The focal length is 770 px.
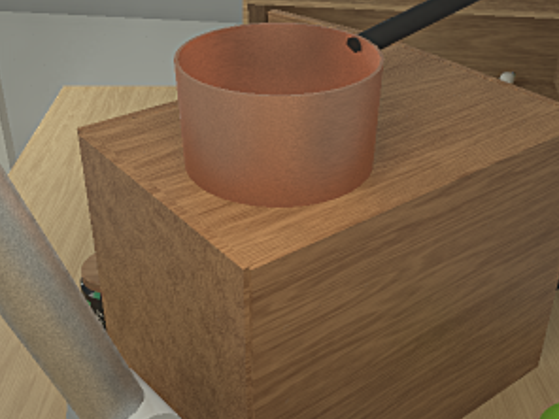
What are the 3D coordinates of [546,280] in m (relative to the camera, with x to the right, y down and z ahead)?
(0.289, 0.076, 0.828)

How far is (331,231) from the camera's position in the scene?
22.52 inches

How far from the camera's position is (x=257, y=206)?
0.602 metres

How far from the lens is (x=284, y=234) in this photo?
568mm

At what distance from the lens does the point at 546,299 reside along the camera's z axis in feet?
2.782

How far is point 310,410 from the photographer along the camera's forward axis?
25.60 inches

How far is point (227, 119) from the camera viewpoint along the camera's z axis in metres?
0.569

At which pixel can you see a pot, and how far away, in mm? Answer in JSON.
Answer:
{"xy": [291, 131], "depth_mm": 564}

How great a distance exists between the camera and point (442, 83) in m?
0.818

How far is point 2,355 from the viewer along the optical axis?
928mm
